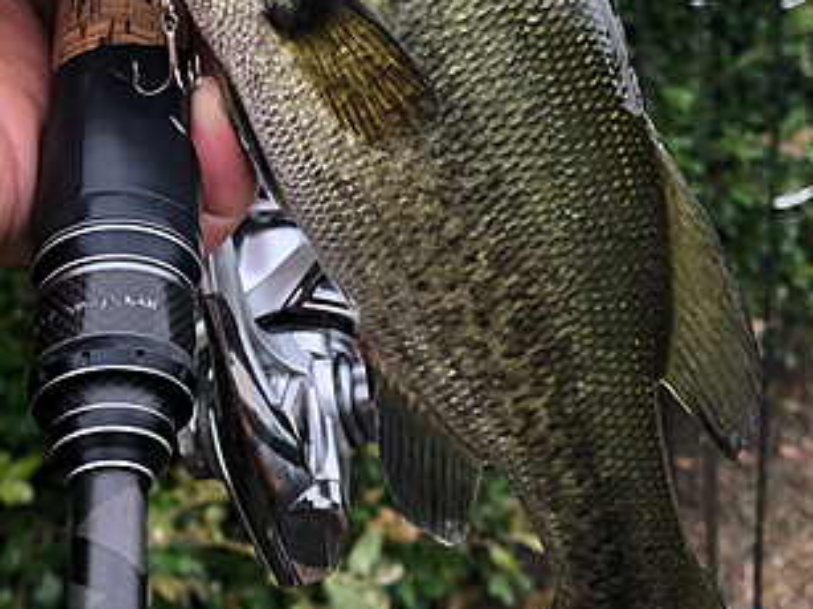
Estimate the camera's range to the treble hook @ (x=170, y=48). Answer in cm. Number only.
23.3
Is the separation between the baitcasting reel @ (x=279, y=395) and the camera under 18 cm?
Nope
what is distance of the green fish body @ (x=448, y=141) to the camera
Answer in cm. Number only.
23.9
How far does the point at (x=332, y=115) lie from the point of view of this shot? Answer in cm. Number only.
24.1
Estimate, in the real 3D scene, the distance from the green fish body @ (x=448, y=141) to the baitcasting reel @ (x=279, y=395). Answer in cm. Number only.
6.9
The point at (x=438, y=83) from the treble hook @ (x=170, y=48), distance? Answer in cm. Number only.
4.7
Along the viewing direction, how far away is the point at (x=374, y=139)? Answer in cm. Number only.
24.0
